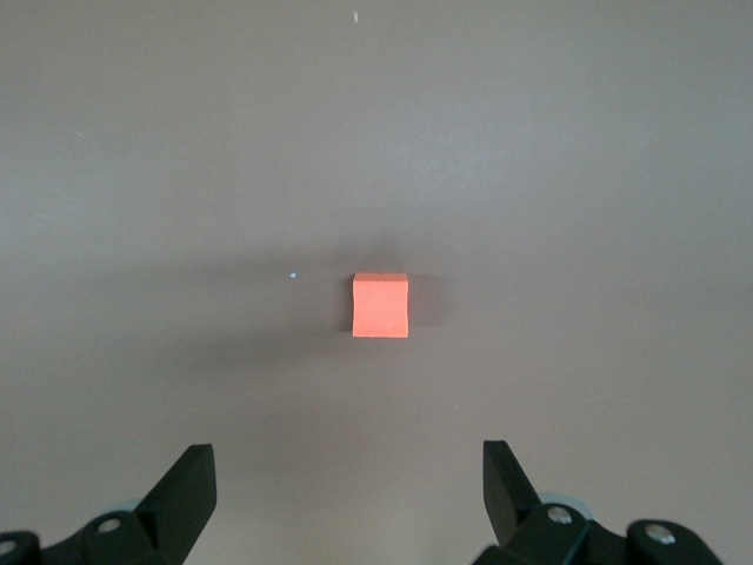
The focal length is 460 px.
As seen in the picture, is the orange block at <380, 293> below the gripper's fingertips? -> No.
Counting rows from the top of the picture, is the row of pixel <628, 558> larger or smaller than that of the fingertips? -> Larger.
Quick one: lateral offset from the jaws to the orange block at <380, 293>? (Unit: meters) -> Right 0.015 m.
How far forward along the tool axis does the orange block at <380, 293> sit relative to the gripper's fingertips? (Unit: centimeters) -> 33.3 cm.
